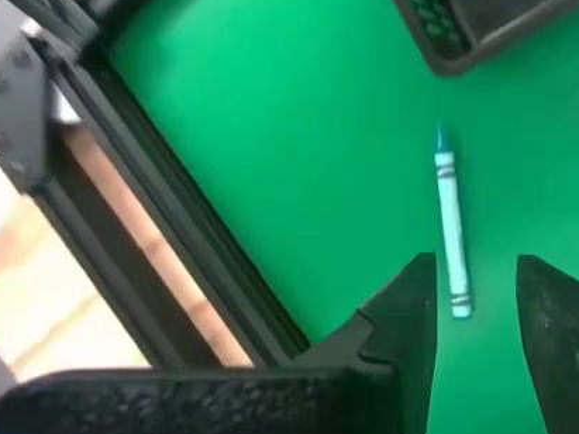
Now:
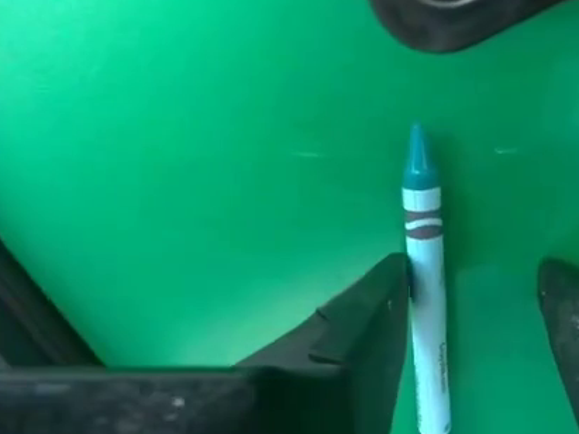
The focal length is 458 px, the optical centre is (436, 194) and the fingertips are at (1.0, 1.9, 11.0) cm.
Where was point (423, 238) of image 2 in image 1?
[445, 178]
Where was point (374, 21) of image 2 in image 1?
[418, 59]
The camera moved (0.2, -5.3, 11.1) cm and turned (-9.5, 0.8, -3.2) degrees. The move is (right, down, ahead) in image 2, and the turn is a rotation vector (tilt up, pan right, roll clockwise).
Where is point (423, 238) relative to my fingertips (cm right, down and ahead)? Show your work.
Same point in image 1: (445, 178)
Lens distortion: small
Without the rotation = (445, 178) rotated by (9.5, -0.8, 3.2) degrees = (442, 101)
Disparity in y = 101 - 238 = -137 px
Pixels from centre = 101 - 194 = -93 px
Depth = (focal length * move down - pixels from centre * move ahead) / disparity = (458 * (-5.3) - (-93) * 11.1) / (-137) = (-2427.4 - (-1032.3)) / (-137) = -1395.1 / (-137) = 10.2 cm
Right of the camera = (x - centre x) * depth / focal length = (423 - 436) * 10.2 / 458 = -0.3 cm
Down from the camera = (y - centre y) * depth / focal length = (238 - 194) * 10.2 / 458 = 1.0 cm
Offset = (right, down, depth) - fingertips = (-0.3, 1.0, 10.2) - (1.0, 1.9, 11.0) = (-1.3, -0.9, -0.8) cm
Between the fingers? maybe
